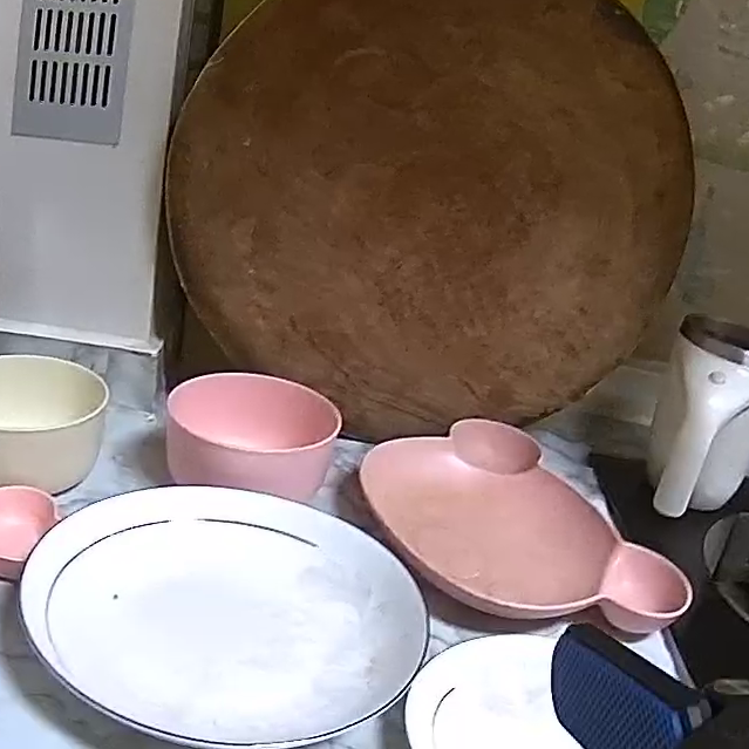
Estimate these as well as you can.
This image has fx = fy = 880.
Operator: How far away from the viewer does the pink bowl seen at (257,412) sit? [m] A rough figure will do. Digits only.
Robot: 0.62
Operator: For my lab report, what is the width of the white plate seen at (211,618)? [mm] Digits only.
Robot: 201
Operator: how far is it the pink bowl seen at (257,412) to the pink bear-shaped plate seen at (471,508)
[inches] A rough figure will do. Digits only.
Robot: 7
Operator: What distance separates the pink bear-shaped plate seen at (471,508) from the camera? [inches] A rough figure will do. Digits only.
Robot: 24
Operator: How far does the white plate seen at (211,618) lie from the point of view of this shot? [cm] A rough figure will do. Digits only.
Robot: 46
